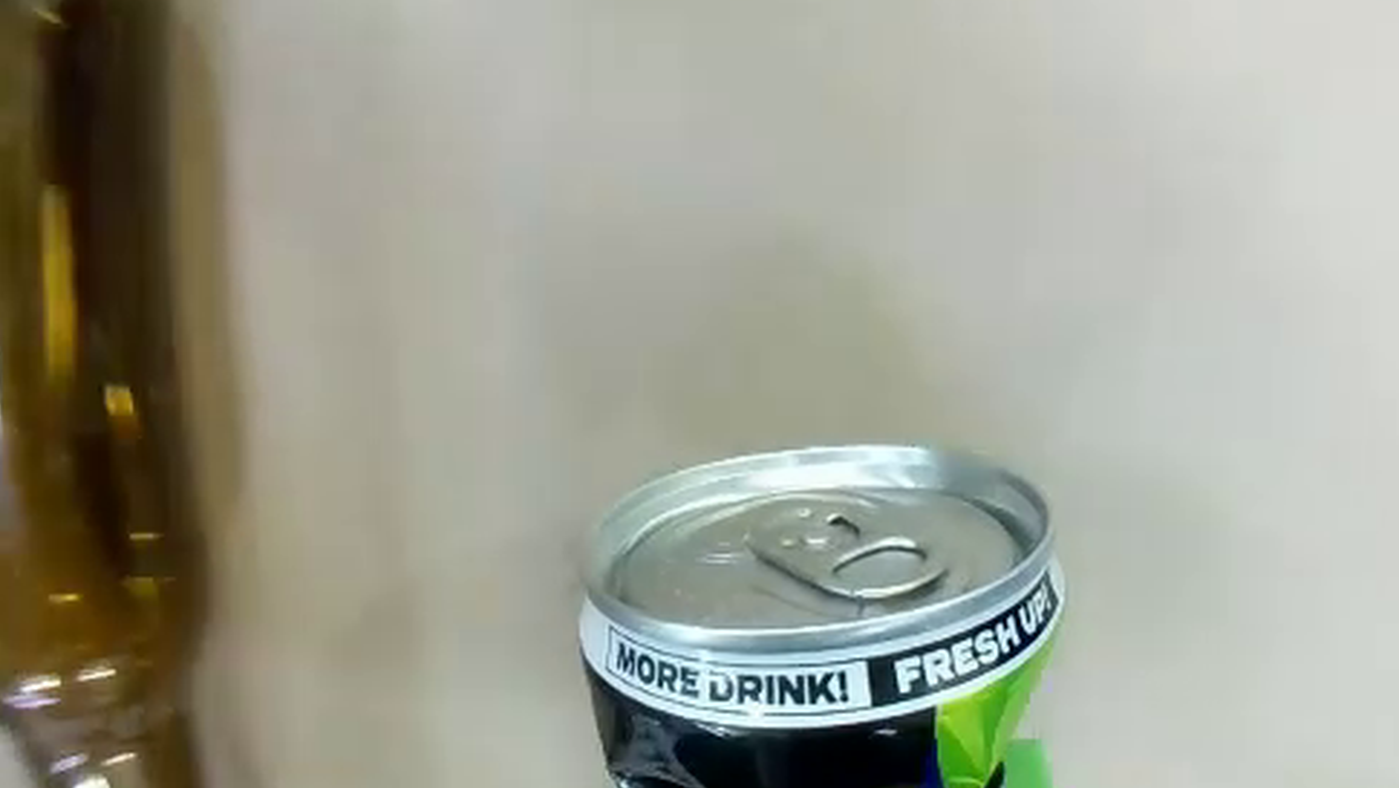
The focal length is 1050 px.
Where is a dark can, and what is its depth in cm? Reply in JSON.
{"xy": [817, 624], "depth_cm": 11.1}
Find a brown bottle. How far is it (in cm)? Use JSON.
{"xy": [36, 379], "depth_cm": 11.2}
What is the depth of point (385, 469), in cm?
16.8
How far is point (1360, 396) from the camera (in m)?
0.185
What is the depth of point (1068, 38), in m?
0.152
